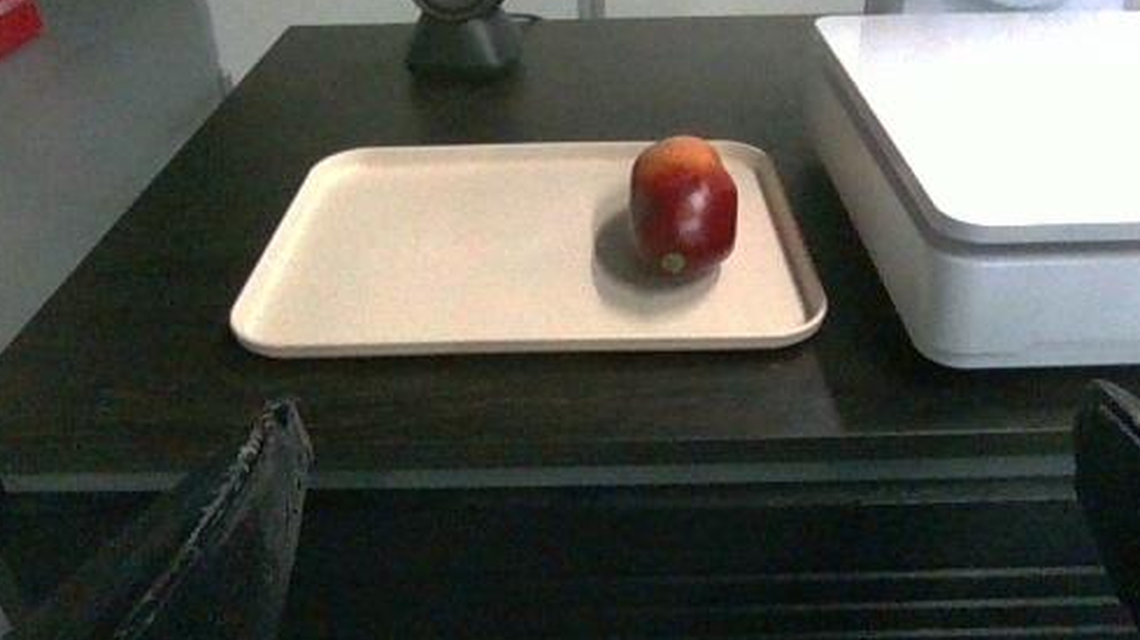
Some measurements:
The estimated depth of the fruit seen at column 680, row 205 from the camera is 48.0 cm.
Measured across, the fruit seen at column 680, row 205 comes to 5.8 cm.
